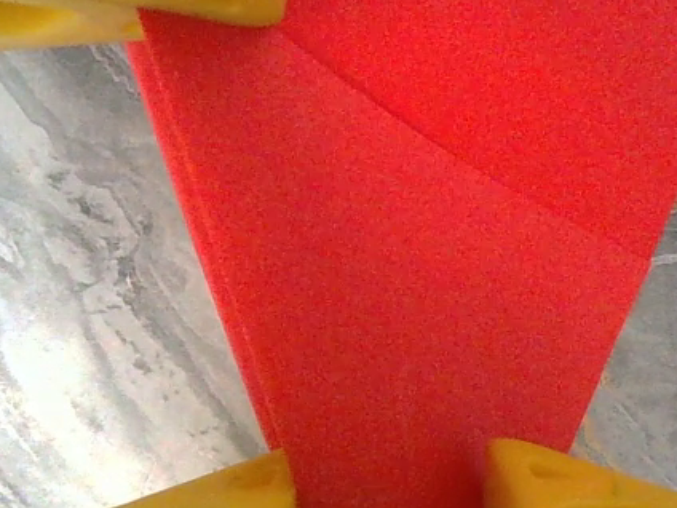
Less than 0.05 metres between the lens and the spot at (x=158, y=221)?
[1] Yes
[2] No
Answer: [2] No
Give me the depth of the spot at (x=80, y=333).
[1] 0.107 metres
[2] 0.322 metres
[3] 0.186 metres
Answer: [1] 0.107 metres
The spot at (x=340, y=149) is how far from the spot at (x=80, y=333)?
[1] 0.053 metres
[2] 0.105 metres
Answer: [1] 0.053 metres
how far apart the spot at (x=158, y=221) and the spot at (x=494, y=15)
[1] 0.103 metres
[2] 0.064 metres
[3] 0.041 metres
[4] 0.026 metres
Answer: [2] 0.064 metres
Estimate how far from the lens the spot at (x=118, y=253) is.
[1] 0.107 metres
[2] 0.234 metres
Answer: [1] 0.107 metres
Range to the spot at (x=340, y=149)?
[1] 0.205 metres
[2] 0.043 metres
[3] 0.094 metres
Answer: [3] 0.094 metres
How far away from the viewer does the spot at (x=249, y=144) sit?
[1] 0.054 metres
[2] 0.092 metres
[3] 0.032 metres
[4] 0.156 metres
Answer: [2] 0.092 metres
